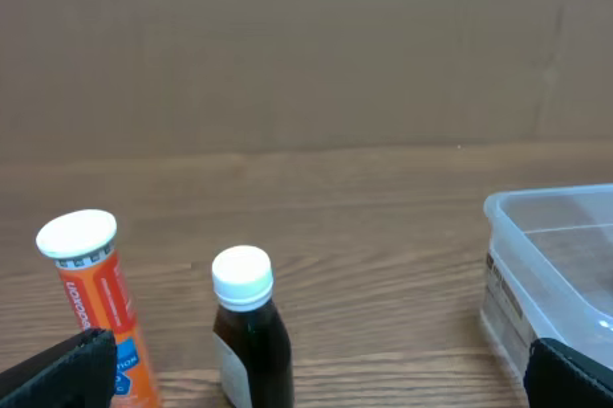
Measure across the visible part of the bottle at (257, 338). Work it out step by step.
True size ~ 4.0 cm
Edges: (216, 346), (287, 334)
Size in the image = sqrt((287 - 216)**2 + (346 - 334)**2) = 72 px
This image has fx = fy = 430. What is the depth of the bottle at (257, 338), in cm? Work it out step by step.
Depth = focal length * true size / size in the image = 430 * 4.0 / 72 = 23.9 cm
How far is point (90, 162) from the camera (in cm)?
58.9
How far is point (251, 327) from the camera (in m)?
0.218
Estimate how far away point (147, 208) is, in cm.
48.1
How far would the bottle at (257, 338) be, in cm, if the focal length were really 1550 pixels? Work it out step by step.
Depth = focal length * true size / size in the image = 1550 * 4.0 / 72 = 86.1 cm
